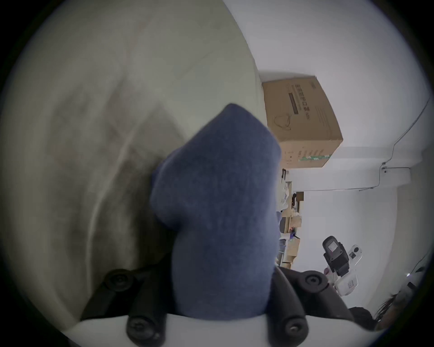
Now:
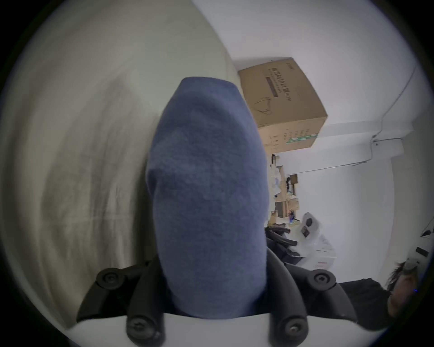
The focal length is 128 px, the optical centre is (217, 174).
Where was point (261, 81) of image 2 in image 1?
[283, 97]
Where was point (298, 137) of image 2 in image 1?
[312, 156]
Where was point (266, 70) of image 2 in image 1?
[289, 86]
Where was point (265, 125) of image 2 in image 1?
[282, 141]
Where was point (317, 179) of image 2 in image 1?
[323, 199]
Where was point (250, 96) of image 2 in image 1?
[271, 110]
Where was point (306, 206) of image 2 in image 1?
[308, 225]
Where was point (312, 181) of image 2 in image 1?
[317, 200]
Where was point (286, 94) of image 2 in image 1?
[306, 113]
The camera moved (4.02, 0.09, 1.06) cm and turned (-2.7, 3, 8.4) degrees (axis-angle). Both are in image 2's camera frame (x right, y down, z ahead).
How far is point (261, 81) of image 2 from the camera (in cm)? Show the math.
In image 1: (283, 97)
Lens distortion: too large to triangulate
Depth: about 72.7 cm
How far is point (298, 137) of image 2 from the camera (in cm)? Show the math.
In image 1: (312, 156)
Lens distortion: too large to triangulate
Depth: about 78.9 cm
